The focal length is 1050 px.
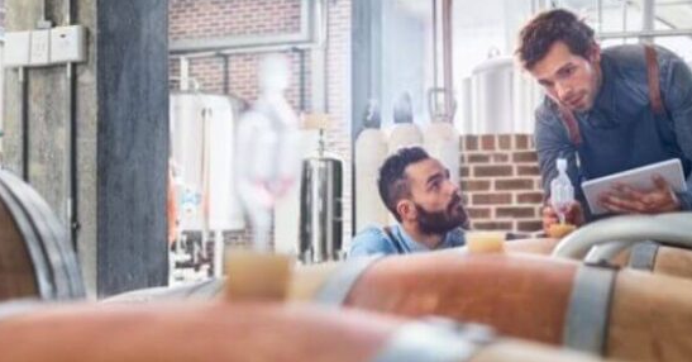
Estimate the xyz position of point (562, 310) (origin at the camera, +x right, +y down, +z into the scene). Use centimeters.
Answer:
(27, 16, 132)

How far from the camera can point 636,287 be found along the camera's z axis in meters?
1.37

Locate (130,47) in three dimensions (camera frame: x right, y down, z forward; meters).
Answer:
(-0.77, -0.48, 3.80)

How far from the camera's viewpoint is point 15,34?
3764mm

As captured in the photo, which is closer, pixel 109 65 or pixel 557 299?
pixel 557 299

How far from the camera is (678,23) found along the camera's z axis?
395 inches

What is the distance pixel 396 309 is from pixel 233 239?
1137 centimetres

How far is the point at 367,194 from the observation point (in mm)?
5963

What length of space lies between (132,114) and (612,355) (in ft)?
9.12

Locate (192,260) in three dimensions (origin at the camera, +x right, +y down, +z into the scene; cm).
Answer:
(-158, 82, 1093)

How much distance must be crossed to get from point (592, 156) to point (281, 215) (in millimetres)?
8548

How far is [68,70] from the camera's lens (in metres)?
3.70

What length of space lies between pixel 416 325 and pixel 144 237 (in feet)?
10.2

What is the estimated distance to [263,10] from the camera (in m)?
12.8

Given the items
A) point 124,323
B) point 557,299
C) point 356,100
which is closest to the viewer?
point 124,323

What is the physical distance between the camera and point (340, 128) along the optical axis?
1205 centimetres

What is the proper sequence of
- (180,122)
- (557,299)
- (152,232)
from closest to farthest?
1. (557,299)
2. (152,232)
3. (180,122)

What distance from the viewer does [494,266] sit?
144 cm

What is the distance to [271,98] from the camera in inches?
497

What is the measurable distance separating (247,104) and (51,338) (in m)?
12.0

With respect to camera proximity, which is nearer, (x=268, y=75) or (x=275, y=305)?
(x=275, y=305)

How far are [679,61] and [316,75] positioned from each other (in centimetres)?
945

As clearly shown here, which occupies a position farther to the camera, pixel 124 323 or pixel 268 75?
pixel 268 75
